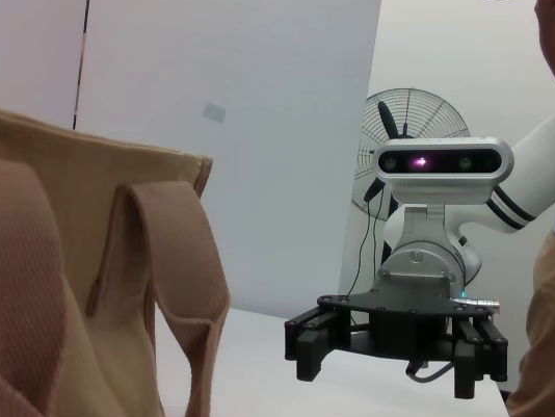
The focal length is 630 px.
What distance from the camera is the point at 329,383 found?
67.6cm

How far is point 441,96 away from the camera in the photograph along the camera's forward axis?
240.8 centimetres

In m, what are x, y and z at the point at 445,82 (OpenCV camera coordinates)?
(0.636, -0.478, 2.397)

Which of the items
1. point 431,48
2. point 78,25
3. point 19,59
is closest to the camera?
point 19,59

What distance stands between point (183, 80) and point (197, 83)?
0.022 metres

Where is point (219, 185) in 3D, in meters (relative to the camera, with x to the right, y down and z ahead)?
(-0.084, -0.033, 0.920)

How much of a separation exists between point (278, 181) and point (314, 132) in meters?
0.087

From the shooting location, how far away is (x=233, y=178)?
3.003ft

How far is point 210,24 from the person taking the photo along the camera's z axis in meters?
0.901

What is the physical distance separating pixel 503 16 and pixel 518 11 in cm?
5.3

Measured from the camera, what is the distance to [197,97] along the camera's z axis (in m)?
0.916

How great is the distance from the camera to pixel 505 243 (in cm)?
238.9

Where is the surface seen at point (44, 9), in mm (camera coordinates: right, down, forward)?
(-301, -257, 826)

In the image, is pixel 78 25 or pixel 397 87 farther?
pixel 397 87

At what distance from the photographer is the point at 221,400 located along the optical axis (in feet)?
1.983

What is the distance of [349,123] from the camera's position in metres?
0.878

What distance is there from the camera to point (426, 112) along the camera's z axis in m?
2.476

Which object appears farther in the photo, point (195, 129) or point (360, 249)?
point (360, 249)

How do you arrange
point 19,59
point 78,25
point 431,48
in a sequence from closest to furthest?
point 19,59 < point 78,25 < point 431,48

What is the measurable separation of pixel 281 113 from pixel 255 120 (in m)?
0.039

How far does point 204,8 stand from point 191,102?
0.435 ft

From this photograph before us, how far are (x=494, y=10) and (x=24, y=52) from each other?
1.971 m
